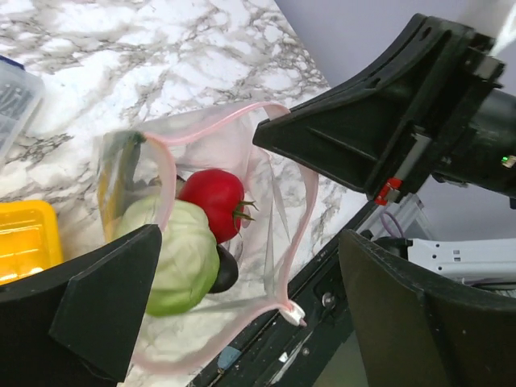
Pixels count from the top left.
Checking alignment with the cabbage: does the arm go left or right?
A. right
B. left
Answer:
B
Moving forward 0.02 metres along where it's aimed, does the hand stay short of the bag @ (180,348)?
A. No
B. Yes
Answer:
B
Please estimate how far the tomato @ (214,189) lies ahead of the gripper tips along its pointing axis.
A. 0.12 metres
B. 0.25 metres
C. 0.06 metres
D. 0.52 metres
Answer:
A
Check: the tomato @ (214,189) lies to the left of the end effector?
A. No
B. Yes
Answer:
B
Would moving the gripper 0.05 metres in its pointing direction leave it still before the cabbage?
A. Yes
B. No
Answer:
B
how much do we shift the wrist sideways to center the fingers on the bag @ (180,348)
A. 0.11 metres right
B. 0.11 metres left
Answer:
B
